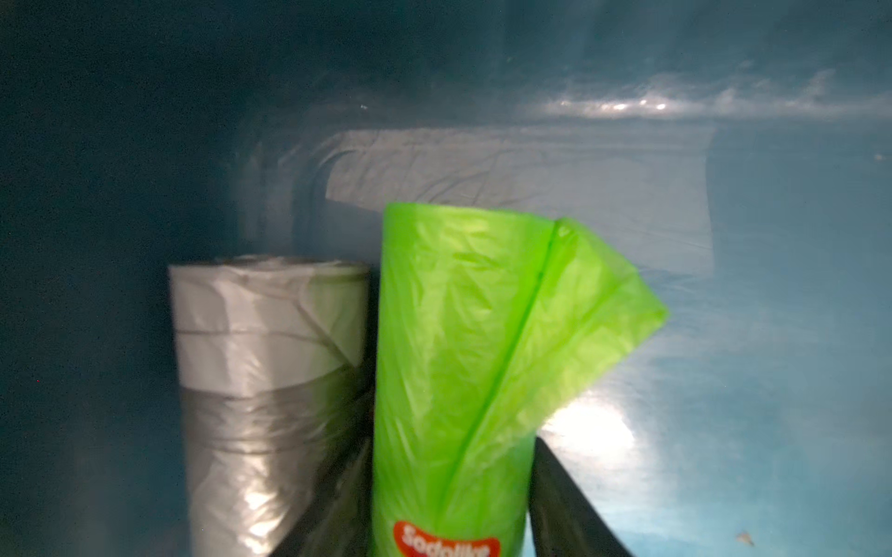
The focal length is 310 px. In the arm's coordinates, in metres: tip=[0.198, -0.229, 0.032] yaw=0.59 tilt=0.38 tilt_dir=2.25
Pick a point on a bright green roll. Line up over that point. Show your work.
Bright green roll: pixel (515, 306)
Where the gripper would land: (445, 453)
Offset right in the picture ≈ 0.016 m
Offset up in the picture ≈ 0.047 m
Picture right, in the arm's axes = (cos(yaw), sin(yaw)) = (cos(0.59), sin(0.59)) = (0.831, 0.556)
Picture up, in the arm's axes = (-sin(yaw), cos(yaw)) = (-0.556, 0.831)
Move = offset right · picture right + offset up · picture up = 0.016 · (0.831, 0.556) + 0.047 · (-0.556, 0.831) = (-0.013, 0.048) m
Target = tip + move = (0.198, -0.229) + (-0.013, 0.048) = (0.185, -0.181) m
Distance to move = √((-0.013)² + 0.048²) = 0.050 m
Lined up already (within 0.02 m)? 0.050 ≥ 0.02, so no
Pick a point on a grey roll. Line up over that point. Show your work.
Grey roll: pixel (267, 316)
Where the gripper would land: (445, 453)
Offset right in the picture ≈ -0.039 m
Offset up in the picture ≈ 0.044 m
Picture right, in the arm's axes = (cos(yaw), sin(yaw)) = (cos(0.59), sin(0.59)) = (0.831, 0.556)
Picture up, in the arm's axes = (-sin(yaw), cos(yaw)) = (-0.556, 0.831)
Move = offset right · picture right + offset up · picture up = -0.039 · (0.831, 0.556) + 0.044 · (-0.556, 0.831) = (-0.057, 0.015) m
Target = tip + move = (0.198, -0.229) + (-0.057, 0.015) = (0.141, -0.214) m
Distance to move = √((-0.057)² + 0.015²) = 0.059 m
Lined up already (within 0.02 m)? 0.059 ≥ 0.02, so no
